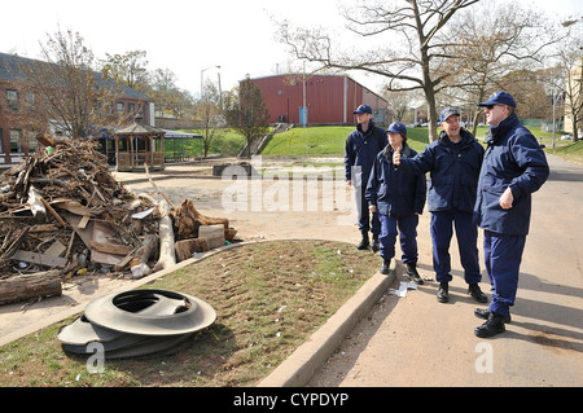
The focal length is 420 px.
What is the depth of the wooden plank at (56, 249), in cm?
690.6
